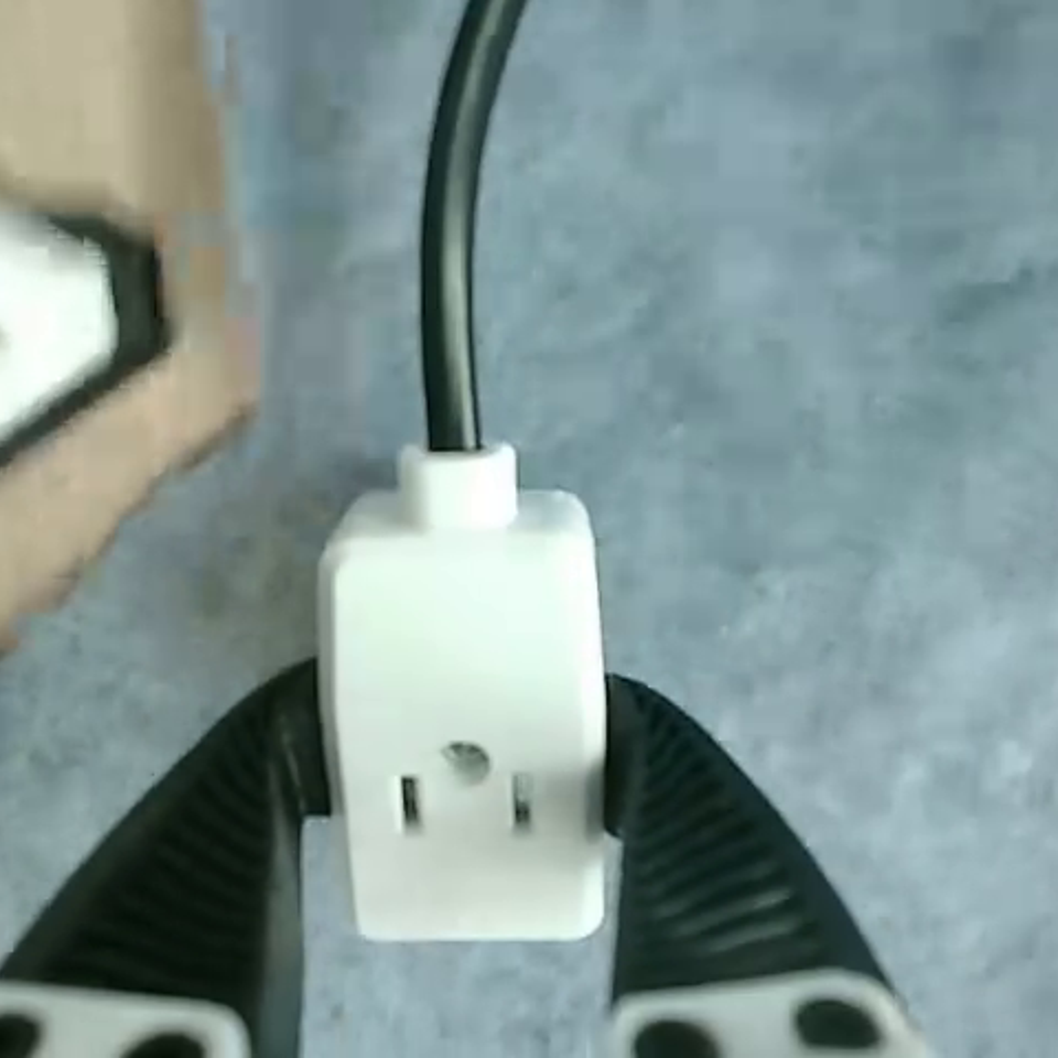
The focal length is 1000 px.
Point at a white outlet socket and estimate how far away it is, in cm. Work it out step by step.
Position in the image: (466, 706)
Endpoints: (461, 455), (461, 940)
Span in the image = 940 - 455 = 485 px
Physical span: about 5.7 cm
Depth = focal length * physical span / span in the image = 1000 * 5.7 / 485 = 11.8 cm
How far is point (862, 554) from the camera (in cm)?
14.2
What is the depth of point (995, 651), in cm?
14.8
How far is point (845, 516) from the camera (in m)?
0.139
